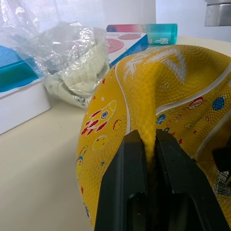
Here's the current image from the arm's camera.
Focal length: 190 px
Query: depth from camera for the spot at (38,68)
Answer in a sentence.
Result: Measured from the camera, the spot at (38,68) is 0.314 meters away.
Query: Pick the nearer of the limp yellow ball seen at (175,110) and the spot at (73,42). Answer in a sentence.
Result: Out of the limp yellow ball seen at (175,110) and the spot at (73,42), closest to the camera is the limp yellow ball seen at (175,110).
Query: Does the spot at (24,54) lie beyond 0.19 meters of the camera? Answer yes or no.
Result: yes
Query: Tell me how far into the scene the spot at (30,46) sits, measured from the camera. Answer in a sentence.
Result: In this image, the depth of the spot at (30,46) is roughly 0.321 meters.
Query: Is the spot at (210,75) less than 0.2 meters away from where the picture was taken? Answer yes or no.
Result: yes
